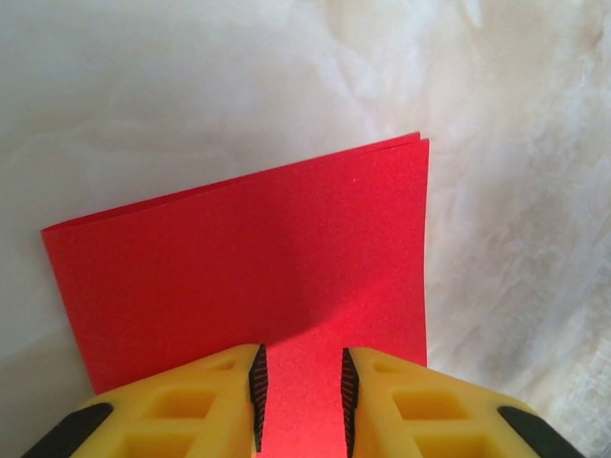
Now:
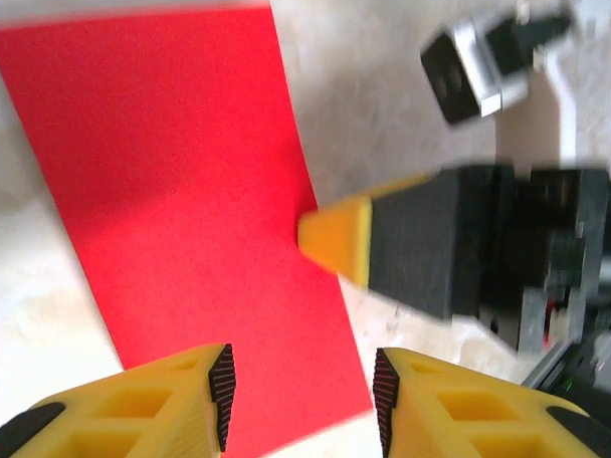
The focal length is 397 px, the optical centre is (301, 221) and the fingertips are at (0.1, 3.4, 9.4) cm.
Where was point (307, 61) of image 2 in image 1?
[461, 207]
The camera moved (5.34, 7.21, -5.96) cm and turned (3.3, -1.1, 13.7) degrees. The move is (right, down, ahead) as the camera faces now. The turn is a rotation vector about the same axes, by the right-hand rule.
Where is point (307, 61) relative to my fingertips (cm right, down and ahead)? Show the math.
Match in image 1: (461, 207)
Lens distortion: small
With the camera's turn undone = (461, 207) rotated by (-3.3, 1.1, -13.7) degrees = (464, 191)
Shift in x = 464 - 307 = 157 px
Pixels from centre = 464 - 301 = 163 px
Depth = (focal length × move right - pixels from centre × move ahead) / shift = (397 × 5.34 - 163 × (-5.96)) / 157 = (2119.98 - (-971.48)) / 157 = 3091.46 / 157 = 19.7 cm
Right of the camera = (x - centre x) × depth / focal length = (307 - 301) × 19.7 / 397 = 0.3 cm
Down from the camera = (y - centre y) × depth / focal length = (61 - 221) × 19.7 / 397 = -7.9 cm
Offset = (right, down, depth) - fingertips = (0.3, -7.9, 19.7) - (0.1, 3.4, 9.4) = (0.2, -11.3, 10.3) cm
Would closing now pinch that exact spot? no
